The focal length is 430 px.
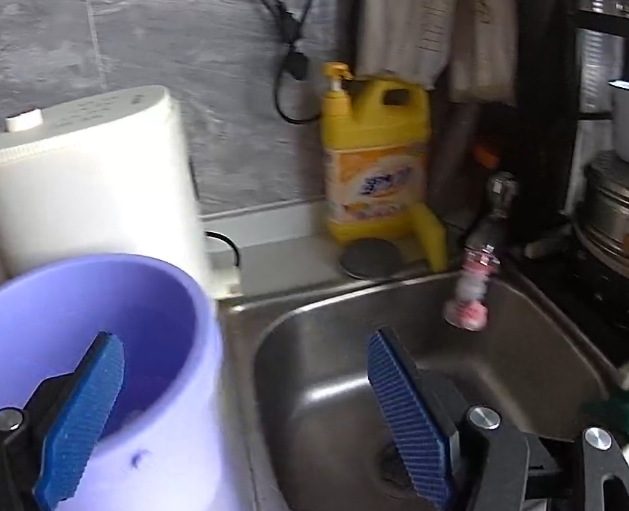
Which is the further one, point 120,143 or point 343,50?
point 343,50

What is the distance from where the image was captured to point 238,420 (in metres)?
0.365

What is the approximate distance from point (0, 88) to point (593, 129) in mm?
783

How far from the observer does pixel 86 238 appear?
318 mm

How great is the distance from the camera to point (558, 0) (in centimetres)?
41.5

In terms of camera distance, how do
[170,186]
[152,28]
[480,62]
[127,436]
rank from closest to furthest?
[127,436], [170,186], [152,28], [480,62]

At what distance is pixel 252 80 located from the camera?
514 millimetres

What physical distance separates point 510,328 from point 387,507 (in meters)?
0.266

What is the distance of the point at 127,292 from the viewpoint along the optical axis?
0.303 meters

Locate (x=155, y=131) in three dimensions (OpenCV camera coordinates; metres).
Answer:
(-0.127, -0.100, 0.319)

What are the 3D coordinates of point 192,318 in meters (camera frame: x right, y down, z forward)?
(-0.076, 0.041, 0.259)

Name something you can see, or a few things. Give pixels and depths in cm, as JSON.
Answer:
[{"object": "steel sink", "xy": [509, 371], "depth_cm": 51.9}]

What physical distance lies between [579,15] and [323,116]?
357mm

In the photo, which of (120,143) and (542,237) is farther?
(542,237)

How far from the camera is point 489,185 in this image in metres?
0.482

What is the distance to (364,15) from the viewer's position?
0.458 meters

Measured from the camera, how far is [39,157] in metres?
0.276

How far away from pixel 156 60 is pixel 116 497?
0.475 metres
